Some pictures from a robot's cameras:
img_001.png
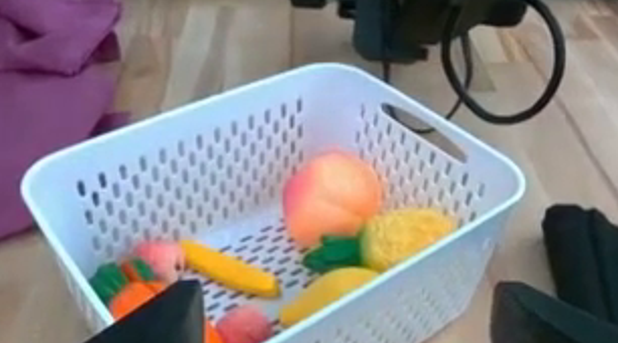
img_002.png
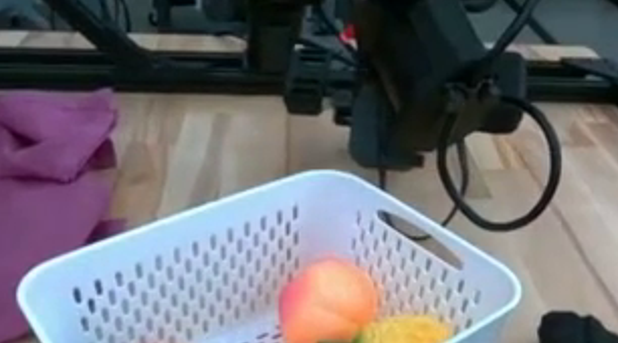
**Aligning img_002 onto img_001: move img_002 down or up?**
Up.

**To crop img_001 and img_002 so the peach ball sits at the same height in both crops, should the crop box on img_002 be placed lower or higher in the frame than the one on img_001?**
Lower.

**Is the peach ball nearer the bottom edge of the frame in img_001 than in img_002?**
No.

